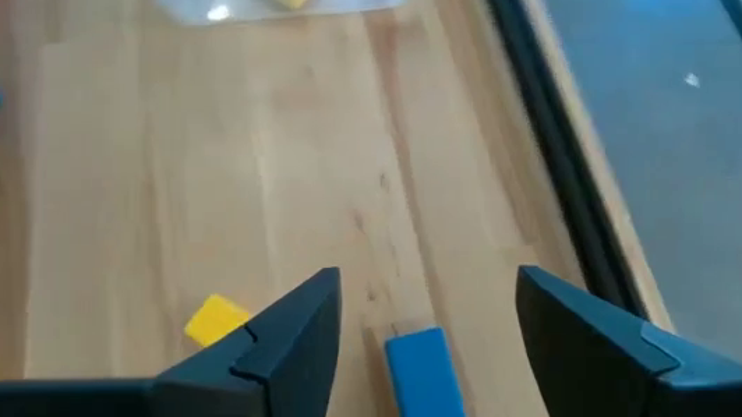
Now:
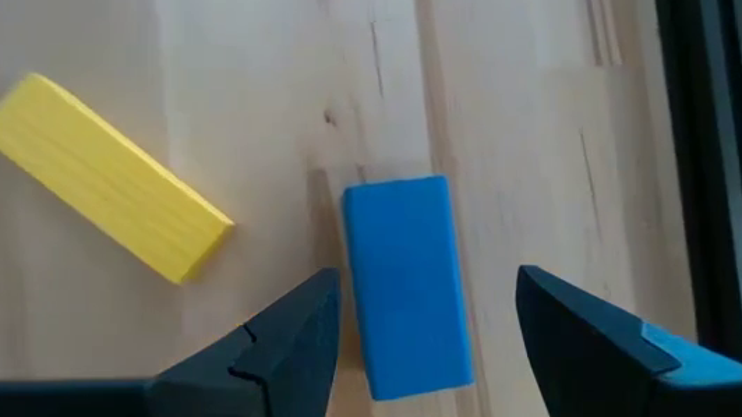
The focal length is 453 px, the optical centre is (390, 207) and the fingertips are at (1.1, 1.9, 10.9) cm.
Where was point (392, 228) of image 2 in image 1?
[416, 361]
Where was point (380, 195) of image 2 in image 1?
[407, 343]
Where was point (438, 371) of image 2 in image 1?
out of view
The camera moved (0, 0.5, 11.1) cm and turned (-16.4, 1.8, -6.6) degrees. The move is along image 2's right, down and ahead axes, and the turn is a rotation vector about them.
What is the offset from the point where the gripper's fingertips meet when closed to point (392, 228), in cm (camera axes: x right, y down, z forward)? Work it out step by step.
Match in image 1: (416, 361)
Lens distortion: small
Corrected for the turn = (416, 361) rotated by (16.4, -1.8, 6.6) degrees = (391, 227)
Shift in x = 391 - 392 = -1 px, too small to triangulate
Depth ~ 12.5 cm
Right of the camera = (x - centre x) * depth / focal length = (392 - 390) * 12.5 / 453 = 0.1 cm
Down from the camera = (y - centre y) * depth / focal length = (228 - 207) * 12.5 / 453 = 0.6 cm
From the fingertips = (right, down, depth) - fingertips = (0.1, 0.6, 12.5) - (1.1, 1.9, 10.9) = (-1.0, -1.3, 1.6) cm
If I closed now, would that point be between the fingertips? no
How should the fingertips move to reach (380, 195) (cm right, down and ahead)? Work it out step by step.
Match in image 1: (407, 343)
Lens distortion: small, but the shift is too small to rely on once the turn is undone
Depth ~ 12.5 cm
Right of the camera = (x - centre x) * depth / focal length = (380 - 390) * 12.5 / 453 = -0.3 cm
Down from the camera = (y - centre y) * depth / focal length = (195 - 207) * 12.5 / 453 = -0.3 cm
From the fingertips = (right, down, depth) - fingertips = (-0.3, -0.3, 12.5) - (1.1, 1.9, 10.9) = (-1.4, -2.2, 1.6) cm
If I closed now, would that point be between the fingertips? no
